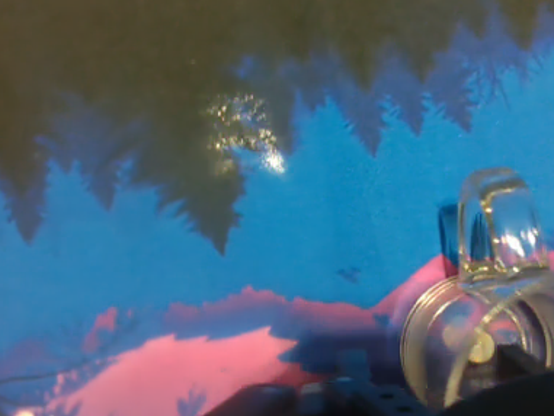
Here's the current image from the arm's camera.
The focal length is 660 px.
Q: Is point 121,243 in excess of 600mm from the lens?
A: No
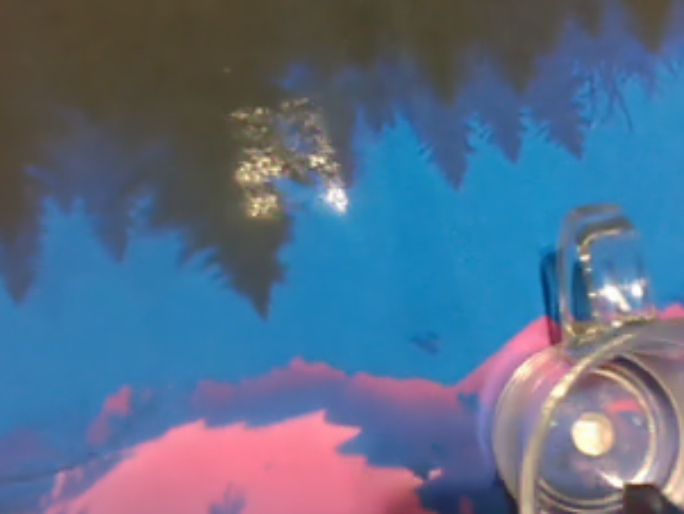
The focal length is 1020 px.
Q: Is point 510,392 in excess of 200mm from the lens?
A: Yes
